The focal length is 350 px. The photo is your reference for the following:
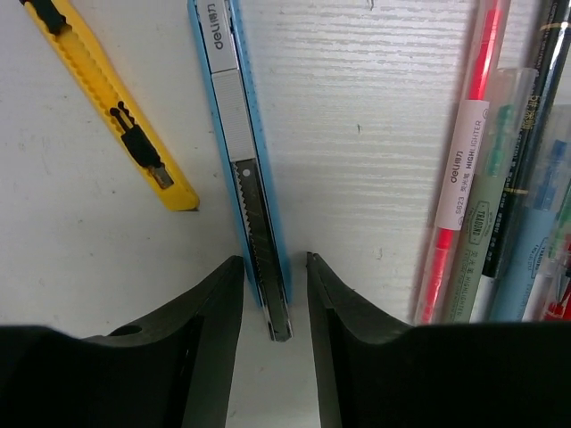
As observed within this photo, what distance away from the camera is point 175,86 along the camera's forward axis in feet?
0.448

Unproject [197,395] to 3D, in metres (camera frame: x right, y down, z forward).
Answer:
(-0.019, 0.037, 0.072)

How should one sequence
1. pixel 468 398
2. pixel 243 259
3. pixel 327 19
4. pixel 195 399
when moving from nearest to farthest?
1. pixel 468 398
2. pixel 195 399
3. pixel 327 19
4. pixel 243 259

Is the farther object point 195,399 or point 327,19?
point 327,19

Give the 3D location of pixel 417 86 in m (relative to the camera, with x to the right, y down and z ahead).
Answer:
(0.049, -0.049, 0.132)

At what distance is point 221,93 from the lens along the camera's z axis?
0.443ft

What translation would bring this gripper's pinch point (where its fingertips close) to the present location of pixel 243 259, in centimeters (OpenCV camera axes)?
(-1.4, -0.1, 0.1)

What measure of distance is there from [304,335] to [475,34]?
13.8cm

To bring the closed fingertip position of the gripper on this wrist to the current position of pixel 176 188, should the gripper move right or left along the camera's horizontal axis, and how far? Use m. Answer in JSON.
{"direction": "left", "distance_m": 0.039}

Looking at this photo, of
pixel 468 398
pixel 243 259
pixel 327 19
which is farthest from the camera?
pixel 243 259

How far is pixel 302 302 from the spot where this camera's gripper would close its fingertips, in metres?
0.023

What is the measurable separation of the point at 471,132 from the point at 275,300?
10.2cm

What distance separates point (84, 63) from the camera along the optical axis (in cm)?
13.2

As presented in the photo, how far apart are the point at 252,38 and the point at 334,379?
0.120 metres

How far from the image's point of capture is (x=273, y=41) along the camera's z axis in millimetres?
131

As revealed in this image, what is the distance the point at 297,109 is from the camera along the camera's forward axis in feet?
0.447

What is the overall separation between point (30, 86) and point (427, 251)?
0.175 meters

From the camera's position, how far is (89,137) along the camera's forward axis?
14.3 centimetres

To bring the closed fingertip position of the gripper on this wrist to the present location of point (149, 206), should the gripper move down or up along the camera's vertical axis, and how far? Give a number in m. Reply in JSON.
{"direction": "up", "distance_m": 0.023}

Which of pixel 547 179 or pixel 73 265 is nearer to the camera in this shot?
pixel 547 179

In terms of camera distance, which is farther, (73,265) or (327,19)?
(73,265)

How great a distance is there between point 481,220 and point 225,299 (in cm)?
10.1

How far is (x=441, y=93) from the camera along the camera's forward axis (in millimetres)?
132

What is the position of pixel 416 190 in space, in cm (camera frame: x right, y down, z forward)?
(5.2, -1.1, 14.2)

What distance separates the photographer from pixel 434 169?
0.457ft

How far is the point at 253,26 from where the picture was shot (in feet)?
0.427

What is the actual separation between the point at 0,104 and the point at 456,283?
0.199m
